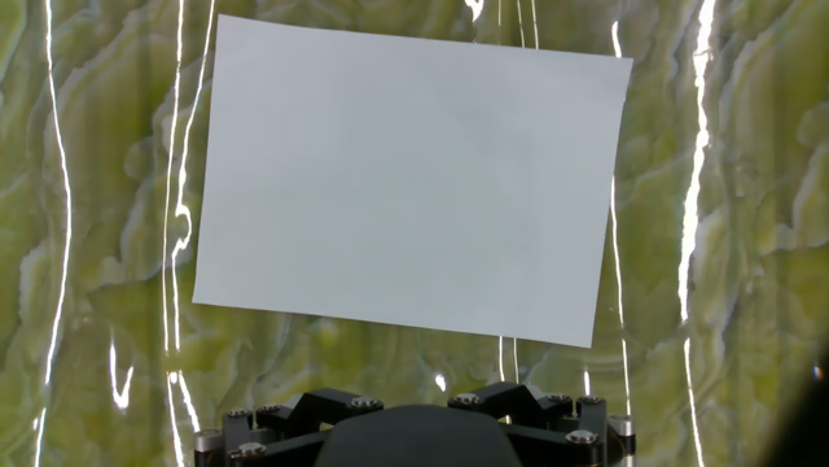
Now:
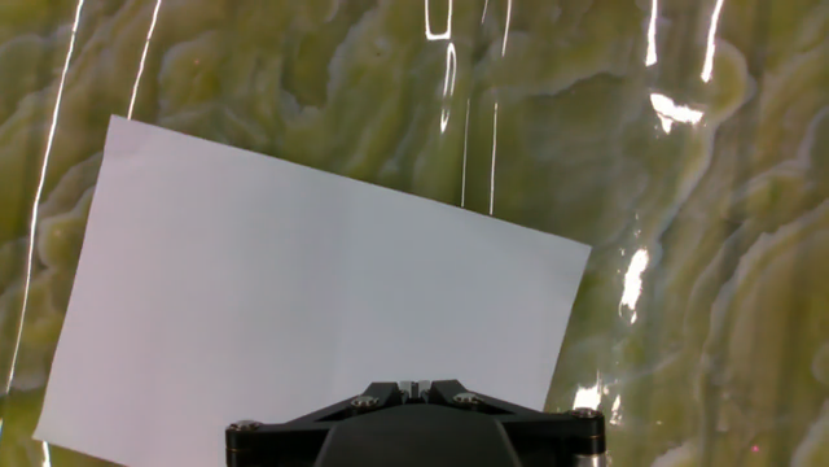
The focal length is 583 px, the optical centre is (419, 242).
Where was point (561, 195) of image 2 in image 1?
[597, 30]
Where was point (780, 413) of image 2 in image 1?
[779, 173]
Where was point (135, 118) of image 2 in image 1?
[237, 15]
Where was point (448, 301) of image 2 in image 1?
[522, 129]
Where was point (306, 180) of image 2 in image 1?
[391, 50]
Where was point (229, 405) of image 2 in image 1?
[357, 244]
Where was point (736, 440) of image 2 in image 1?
[751, 199]
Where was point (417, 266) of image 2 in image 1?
[493, 105]
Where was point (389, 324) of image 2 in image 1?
[477, 156]
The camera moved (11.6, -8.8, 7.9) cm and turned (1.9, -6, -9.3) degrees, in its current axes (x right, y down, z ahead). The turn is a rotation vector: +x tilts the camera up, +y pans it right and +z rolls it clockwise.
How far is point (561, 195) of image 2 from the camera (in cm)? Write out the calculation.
Same point in image 1: (597, 30)
Lens distortion: small
With the camera's turn undone = (597, 30) rotated by (-1.9, 6, 9.3) degrees = (696, 81)
Shift in x = 696 − 561 = 135 px
Pixels from centre = 696 − 419 = 277 px
Depth = (focal length × move right − pixels from centre × move ahead) / shift = (583 × 11.6 − 277 × 7.9) / 135 = (6762.8 − 2188.3) / 135 = 4574.5 / 135 = 33.9 cm
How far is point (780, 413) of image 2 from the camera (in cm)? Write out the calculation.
Same point in image 1: (779, 173)
Lens distortion: small
With the camera's turn undone = (779, 173) rotated by (-1.9, 6, 9.3) degrees = (874, 257)
Shift in y = 257 − 413 = -156 px
Pixels from centre = 257 − 242 = 15 px
Depth = (focal length × move down − pixels from centre × move ahead) / shift = (583 × (-8.8) − 15 × 7.9) / (-156) = (-5130.4 − 118.5) / (-156) = -5248.9 / (-156) = 33.6 cm
